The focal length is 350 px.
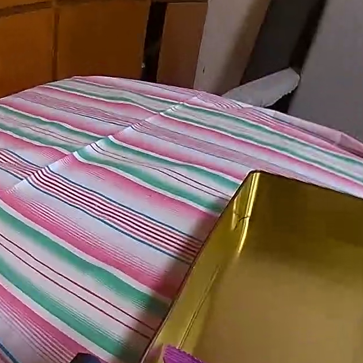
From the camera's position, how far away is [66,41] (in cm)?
82.6

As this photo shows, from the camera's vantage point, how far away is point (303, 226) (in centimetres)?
30.9

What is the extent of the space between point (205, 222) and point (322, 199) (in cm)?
10.8

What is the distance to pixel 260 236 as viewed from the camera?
304 millimetres

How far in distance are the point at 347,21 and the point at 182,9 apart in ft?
1.899

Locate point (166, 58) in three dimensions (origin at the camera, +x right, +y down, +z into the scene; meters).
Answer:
(-0.067, -0.443, 1.221)

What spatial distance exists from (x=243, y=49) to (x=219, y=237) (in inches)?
49.85

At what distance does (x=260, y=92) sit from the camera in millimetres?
774

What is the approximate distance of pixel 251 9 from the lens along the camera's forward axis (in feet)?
4.153

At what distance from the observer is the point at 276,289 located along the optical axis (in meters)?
0.250

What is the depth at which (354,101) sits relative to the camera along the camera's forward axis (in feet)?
3.010

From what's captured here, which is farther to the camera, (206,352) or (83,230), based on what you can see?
(83,230)

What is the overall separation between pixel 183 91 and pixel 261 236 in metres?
0.420

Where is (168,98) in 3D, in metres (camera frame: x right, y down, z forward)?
(-0.026, -0.147, 0.616)

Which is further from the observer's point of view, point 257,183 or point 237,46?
point 237,46

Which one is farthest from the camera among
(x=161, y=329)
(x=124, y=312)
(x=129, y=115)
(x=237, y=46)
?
(x=237, y=46)

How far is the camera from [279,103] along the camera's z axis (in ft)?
3.419

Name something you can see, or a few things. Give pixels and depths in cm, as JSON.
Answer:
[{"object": "striped tablecloth", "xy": [34, 206], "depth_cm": 32.0}]
